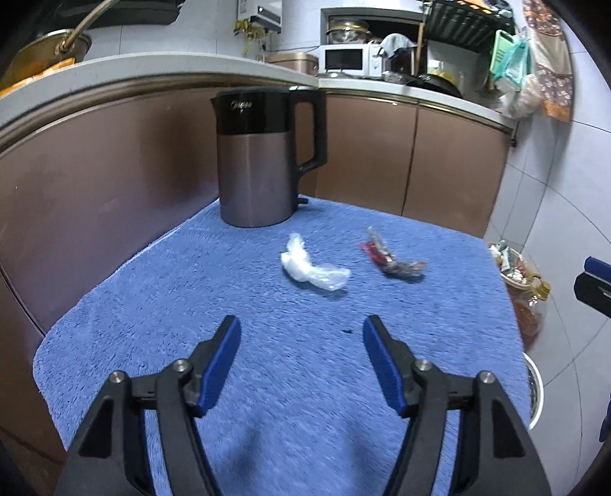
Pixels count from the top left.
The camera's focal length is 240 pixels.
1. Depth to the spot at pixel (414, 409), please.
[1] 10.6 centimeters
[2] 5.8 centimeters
[2]
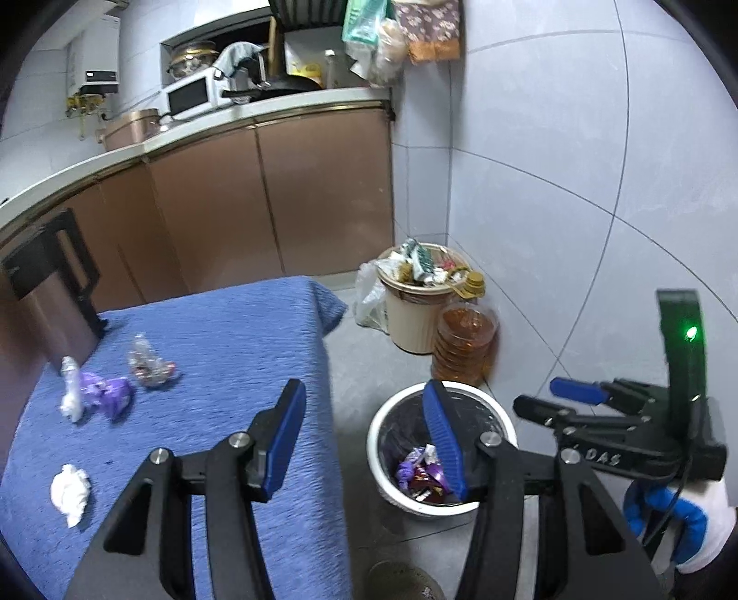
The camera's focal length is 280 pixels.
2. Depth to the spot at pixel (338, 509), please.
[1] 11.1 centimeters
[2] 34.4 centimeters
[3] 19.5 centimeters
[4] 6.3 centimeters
[3]
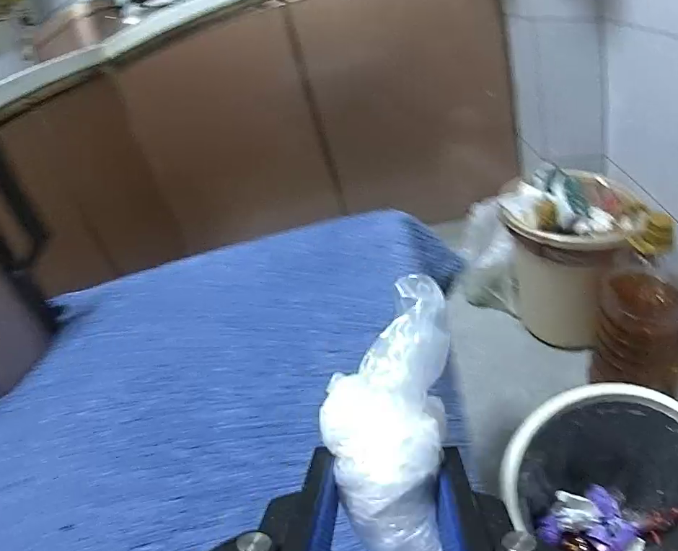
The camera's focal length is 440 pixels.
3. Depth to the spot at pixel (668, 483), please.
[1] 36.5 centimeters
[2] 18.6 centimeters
[1]
